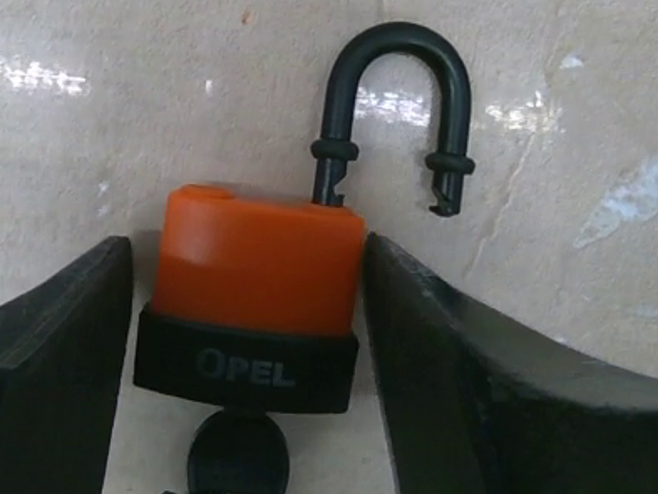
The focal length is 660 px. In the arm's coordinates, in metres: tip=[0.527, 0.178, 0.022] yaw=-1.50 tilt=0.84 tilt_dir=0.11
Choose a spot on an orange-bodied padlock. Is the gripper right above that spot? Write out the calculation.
Orange-bodied padlock: at (248, 262)
Going straight down, the gripper lands at: (246, 250)
Offset right in the image ~ 0.002 m
Offset up in the image ~ 0.001 m
Image right, in the arm's axes = (cos(yaw), sin(yaw)) = (cos(-1.50), sin(-1.50)) = (0.071, -0.997)
Image up, in the arm's axes = (-sin(yaw), cos(yaw)) = (0.997, 0.071)
Move = offset right * image right + offset up * image up = 0.002 * (0.071, -0.997) + 0.001 * (0.997, 0.071) = (0.001, -0.002) m
Target = tip + move = (0.527, 0.178) + (0.001, -0.002) = (0.528, 0.176) m
Distance to move = sqrt(0.001**2 + (-0.002)**2) = 0.002 m
Lined up (within 0.02 m)? 0.002 < 0.02, so yes
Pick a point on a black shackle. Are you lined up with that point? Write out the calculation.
Black shackle: at (454, 109)
Going straight down, the gripper lands at: (246, 250)
Offset right in the image ~ 0.045 m
Offset up in the image ~ 0.032 m
Image right, in the arm's axes = (cos(yaw), sin(yaw)) = (cos(-1.50), sin(-1.50)) = (0.071, -0.997)
Image up, in the arm's axes = (-sin(yaw), cos(yaw)) = (0.997, 0.071)
Move = offset right * image right + offset up * image up = 0.045 * (0.071, -0.997) + 0.032 * (0.997, 0.071) = (0.035, -0.043) m
Target = tip + move = (0.527, 0.178) + (0.035, -0.043) = (0.562, 0.135) m
Distance to move = sqrt(0.035**2 + (-0.043)**2) = 0.055 m
Lined up (within 0.02 m)? 0.055 >= 0.02, so no
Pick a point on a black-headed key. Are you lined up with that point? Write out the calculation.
Black-headed key: at (240, 466)
Going straight down, the gripper lands at: (246, 250)
Offset right in the image ~ 0.000 m
Offset up in the image ~ -0.045 m
Image right, in the arm's axes = (cos(yaw), sin(yaw)) = (cos(-1.50), sin(-1.50)) = (0.071, -0.997)
Image up, in the arm's axes = (-sin(yaw), cos(yaw)) = (0.997, 0.071)
Move = offset right * image right + offset up * image up = 0.000 * (0.071, -0.997) + (-0.045) * (0.997, 0.071) = (-0.045, -0.003) m
Target = tip + move = (0.527, 0.178) + (-0.045, -0.003) = (0.482, 0.175) m
Distance to move = sqrt((-0.045)**2 + (-0.003)**2) = 0.045 m
Lined up (within 0.02 m)? 0.045 >= 0.02, so no
